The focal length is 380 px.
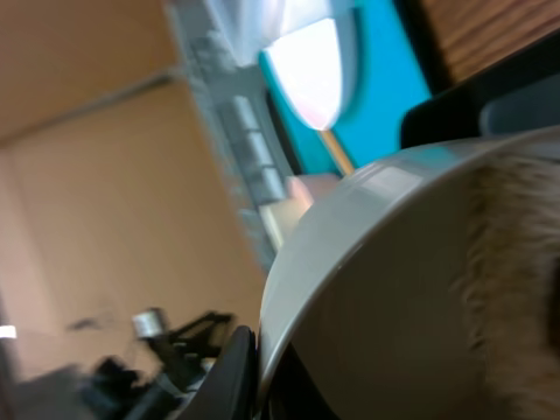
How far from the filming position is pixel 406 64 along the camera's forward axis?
0.754ft

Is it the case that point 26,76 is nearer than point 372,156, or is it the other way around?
point 372,156

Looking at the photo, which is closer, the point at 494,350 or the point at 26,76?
the point at 494,350

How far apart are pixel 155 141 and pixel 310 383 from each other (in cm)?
104.5

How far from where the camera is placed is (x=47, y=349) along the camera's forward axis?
1055 millimetres

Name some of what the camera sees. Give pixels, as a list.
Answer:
- bowl [401,292]

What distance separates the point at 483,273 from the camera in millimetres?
136

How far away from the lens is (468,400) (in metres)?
0.14

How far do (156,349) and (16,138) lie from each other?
0.81 m

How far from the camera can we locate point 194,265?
1.08m

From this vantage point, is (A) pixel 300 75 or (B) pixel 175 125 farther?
(B) pixel 175 125

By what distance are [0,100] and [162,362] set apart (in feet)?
2.15

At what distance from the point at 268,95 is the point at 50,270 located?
873 millimetres

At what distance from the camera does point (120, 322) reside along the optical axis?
1.06m

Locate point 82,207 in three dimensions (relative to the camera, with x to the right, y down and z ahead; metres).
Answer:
(-0.548, -0.008, 1.014)

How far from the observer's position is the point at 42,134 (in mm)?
976

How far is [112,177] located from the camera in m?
1.02

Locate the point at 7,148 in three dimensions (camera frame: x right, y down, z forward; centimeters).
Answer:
(-73.0, -16.4, 96.5)
